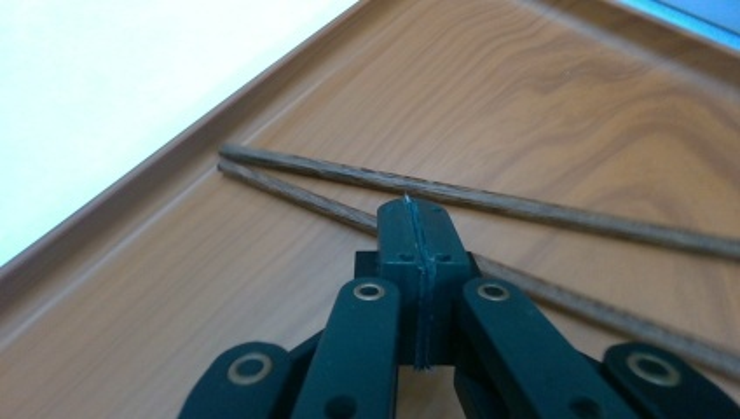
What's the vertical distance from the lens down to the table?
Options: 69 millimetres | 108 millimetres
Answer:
108 millimetres
